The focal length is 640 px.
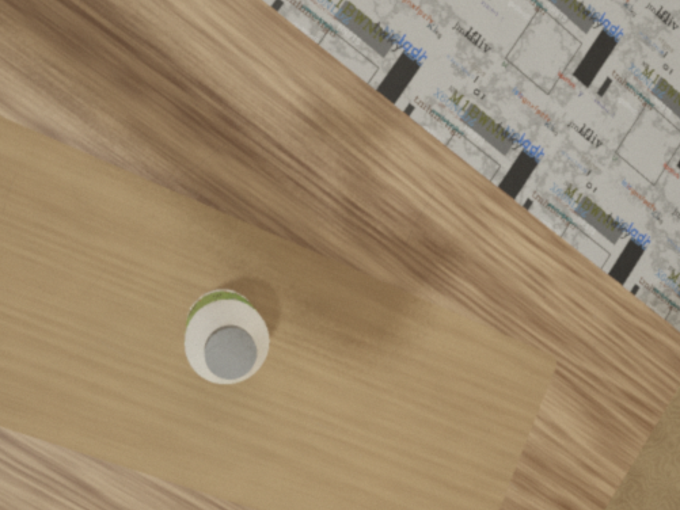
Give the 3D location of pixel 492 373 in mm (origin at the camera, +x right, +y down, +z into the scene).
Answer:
(128, 100, 541)

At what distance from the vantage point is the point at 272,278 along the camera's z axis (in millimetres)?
497

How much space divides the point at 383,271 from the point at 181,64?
0.726ft

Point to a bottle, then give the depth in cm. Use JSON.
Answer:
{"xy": [225, 337], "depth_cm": 36.9}

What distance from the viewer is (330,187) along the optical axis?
19.89 inches

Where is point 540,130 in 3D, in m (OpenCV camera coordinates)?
(0.430, -0.266, 1.371)

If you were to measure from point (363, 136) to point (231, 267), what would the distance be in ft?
0.480

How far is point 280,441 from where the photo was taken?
1.651 feet

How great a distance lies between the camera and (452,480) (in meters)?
0.537

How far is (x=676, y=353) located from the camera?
0.583 m

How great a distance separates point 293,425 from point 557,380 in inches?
9.13

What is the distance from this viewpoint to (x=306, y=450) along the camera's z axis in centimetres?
50.8

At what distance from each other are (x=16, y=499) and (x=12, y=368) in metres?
0.095

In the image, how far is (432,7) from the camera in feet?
4.286

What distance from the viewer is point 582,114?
1.392 m
